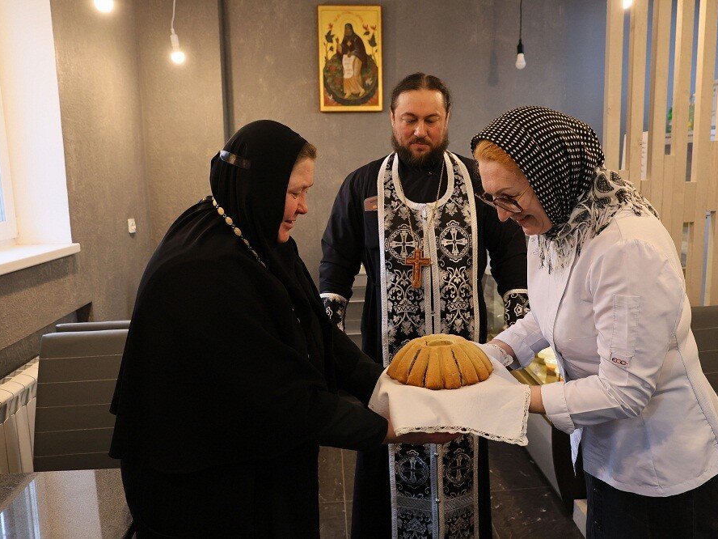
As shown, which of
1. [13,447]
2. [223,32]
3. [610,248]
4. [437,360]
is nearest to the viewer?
[610,248]

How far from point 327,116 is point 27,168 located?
2.65m

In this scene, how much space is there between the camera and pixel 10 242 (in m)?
3.22

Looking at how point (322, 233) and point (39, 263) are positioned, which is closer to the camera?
point (39, 263)

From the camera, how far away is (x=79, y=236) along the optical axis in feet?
11.4

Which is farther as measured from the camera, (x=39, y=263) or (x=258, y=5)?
(x=258, y=5)

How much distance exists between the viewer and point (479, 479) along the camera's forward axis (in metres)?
2.43

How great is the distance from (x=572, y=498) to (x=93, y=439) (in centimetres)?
227

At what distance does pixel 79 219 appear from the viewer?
3.48 m

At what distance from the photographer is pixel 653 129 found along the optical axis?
2850 millimetres

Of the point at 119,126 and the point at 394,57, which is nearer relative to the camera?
the point at 119,126

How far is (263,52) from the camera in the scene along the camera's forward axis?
5.21 metres

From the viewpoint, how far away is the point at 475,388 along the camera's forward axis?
4.73 ft

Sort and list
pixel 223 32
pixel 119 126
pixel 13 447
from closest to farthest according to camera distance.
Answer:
pixel 13 447, pixel 119 126, pixel 223 32

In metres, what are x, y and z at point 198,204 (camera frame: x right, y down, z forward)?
(-0.37, -0.15, 1.44)

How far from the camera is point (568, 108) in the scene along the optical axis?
5.50m

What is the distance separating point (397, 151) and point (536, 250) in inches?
40.4

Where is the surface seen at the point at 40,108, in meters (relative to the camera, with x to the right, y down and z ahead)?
(-1.66, -0.84, 3.23)

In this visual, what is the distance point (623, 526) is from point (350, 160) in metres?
4.34

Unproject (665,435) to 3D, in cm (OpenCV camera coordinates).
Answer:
(70, 38, 136)

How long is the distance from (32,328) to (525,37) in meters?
4.53

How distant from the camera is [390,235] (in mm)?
2421

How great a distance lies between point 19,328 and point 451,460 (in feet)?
6.35
